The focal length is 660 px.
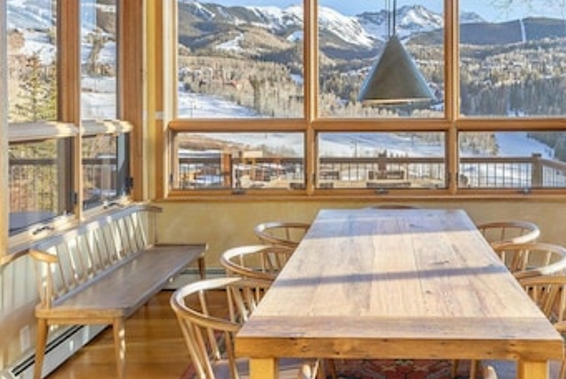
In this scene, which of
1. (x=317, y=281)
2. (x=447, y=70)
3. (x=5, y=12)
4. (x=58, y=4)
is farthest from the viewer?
(x=447, y=70)

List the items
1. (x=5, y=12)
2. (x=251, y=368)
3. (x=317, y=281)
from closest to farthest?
(x=251, y=368)
(x=317, y=281)
(x=5, y=12)

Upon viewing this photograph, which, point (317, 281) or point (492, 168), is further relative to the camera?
point (492, 168)

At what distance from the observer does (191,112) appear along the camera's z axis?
546 cm

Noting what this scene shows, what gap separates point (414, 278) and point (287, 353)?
78 cm

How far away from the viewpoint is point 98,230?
4449 mm

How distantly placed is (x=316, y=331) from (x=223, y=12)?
12.7 feet

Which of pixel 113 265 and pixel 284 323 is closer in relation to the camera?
pixel 284 323

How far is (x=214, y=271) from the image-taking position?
5.44m

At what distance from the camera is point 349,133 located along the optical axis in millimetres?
5317

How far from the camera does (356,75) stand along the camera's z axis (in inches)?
209

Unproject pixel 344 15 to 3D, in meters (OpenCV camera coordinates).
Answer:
(0.50, -1.42, 5.26)

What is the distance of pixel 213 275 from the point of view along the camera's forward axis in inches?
214

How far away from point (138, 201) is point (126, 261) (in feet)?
2.57

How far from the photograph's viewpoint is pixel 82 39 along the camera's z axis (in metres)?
4.27

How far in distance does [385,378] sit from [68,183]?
2222 mm

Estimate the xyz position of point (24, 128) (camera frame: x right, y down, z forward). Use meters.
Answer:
(-1.35, -0.33, 3.63)

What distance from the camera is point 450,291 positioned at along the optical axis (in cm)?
239

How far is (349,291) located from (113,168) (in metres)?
2.96

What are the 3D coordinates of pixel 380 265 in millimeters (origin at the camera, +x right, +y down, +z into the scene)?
(423, 322, 2821)

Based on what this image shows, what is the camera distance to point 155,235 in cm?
544

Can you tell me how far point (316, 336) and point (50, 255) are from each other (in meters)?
1.92

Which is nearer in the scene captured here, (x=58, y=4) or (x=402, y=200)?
(x=58, y=4)
